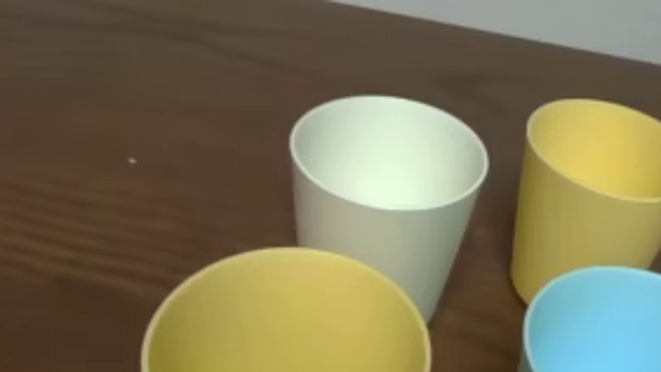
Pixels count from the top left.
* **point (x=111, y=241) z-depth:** 372 mm
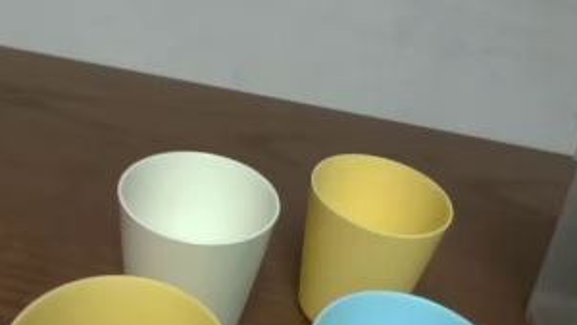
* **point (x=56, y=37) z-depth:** 589 mm
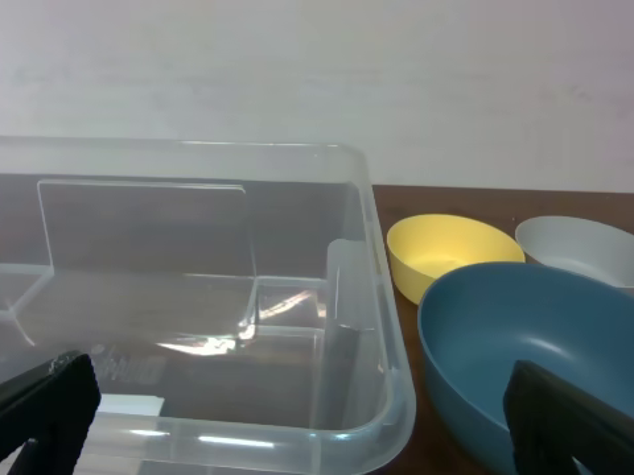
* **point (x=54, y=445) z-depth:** 81 mm
